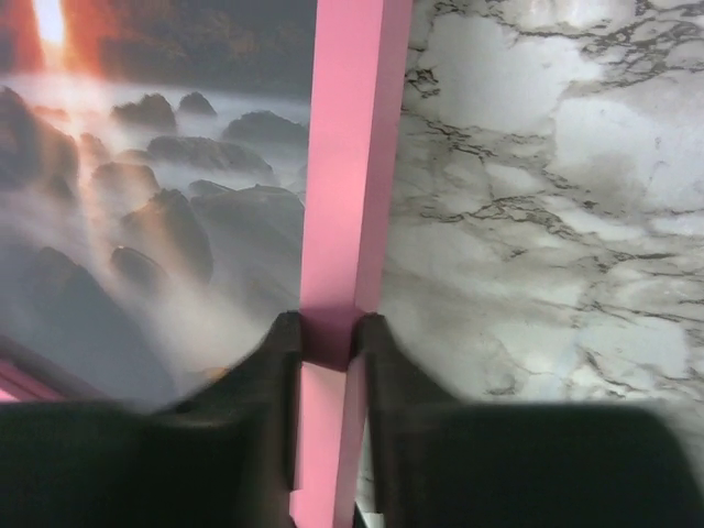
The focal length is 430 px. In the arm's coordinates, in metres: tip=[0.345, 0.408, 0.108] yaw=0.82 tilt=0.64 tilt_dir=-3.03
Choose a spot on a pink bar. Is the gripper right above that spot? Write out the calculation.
Pink bar: at (363, 33)
Spot straight below the gripper: (337, 323)
Error right in the image ≈ 0.008 m
Error up in the image ≈ 0.088 m
Image right, in the arm's axes = (cos(yaw), sin(yaw)) = (cos(0.82), sin(0.82)) = (0.682, 0.731)
Image up, in the arm's axes = (-sin(yaw), cos(yaw)) = (-0.731, 0.682)
Move = error right × image right + error up × image up = 0.008 × (0.682, 0.731) + 0.088 × (-0.731, 0.682) = (-0.059, 0.066) m
Target = tip + move = (0.345, 0.408) + (-0.059, 0.066) = (0.286, 0.474) m
Distance to move = √((-0.059)² + 0.066²) = 0.089 m
Lined up (within 0.02 m)? 0.089 ≥ 0.02, so no
